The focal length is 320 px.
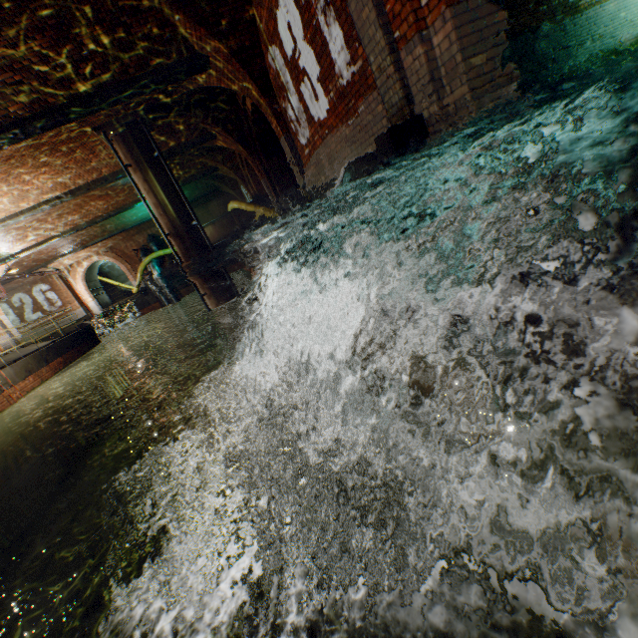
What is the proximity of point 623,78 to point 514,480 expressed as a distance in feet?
16.9

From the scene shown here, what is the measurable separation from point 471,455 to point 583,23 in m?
14.4

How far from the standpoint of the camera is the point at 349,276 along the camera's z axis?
96.7 inches

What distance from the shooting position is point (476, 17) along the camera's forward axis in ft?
10.2

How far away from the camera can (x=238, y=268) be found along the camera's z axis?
25312 millimetres

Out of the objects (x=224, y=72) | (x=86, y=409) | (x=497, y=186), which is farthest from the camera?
(x=86, y=409)

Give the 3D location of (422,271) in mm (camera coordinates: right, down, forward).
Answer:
(711, -326, 2199)

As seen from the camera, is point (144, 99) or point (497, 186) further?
point (144, 99)

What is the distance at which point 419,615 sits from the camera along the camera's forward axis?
402 cm

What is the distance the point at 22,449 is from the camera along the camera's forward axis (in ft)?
35.6

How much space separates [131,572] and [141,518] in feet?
5.11

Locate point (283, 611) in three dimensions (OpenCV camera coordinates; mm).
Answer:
(-582, 4808, 5242)

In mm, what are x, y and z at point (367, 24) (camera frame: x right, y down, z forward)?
(557, -3393, 3674)

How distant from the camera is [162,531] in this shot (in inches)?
330

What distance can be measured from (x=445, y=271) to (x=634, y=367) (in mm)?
1525

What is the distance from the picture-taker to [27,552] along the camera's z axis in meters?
8.84

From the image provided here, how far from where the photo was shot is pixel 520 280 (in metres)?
0.72

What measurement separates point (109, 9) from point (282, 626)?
10677mm

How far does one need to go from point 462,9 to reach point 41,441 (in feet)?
53.3

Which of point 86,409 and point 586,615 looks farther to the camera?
point 86,409

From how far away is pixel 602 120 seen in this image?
9.23ft

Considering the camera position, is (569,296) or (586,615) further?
(586,615)

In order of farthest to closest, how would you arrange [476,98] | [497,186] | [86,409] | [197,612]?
[86,409], [197,612], [476,98], [497,186]
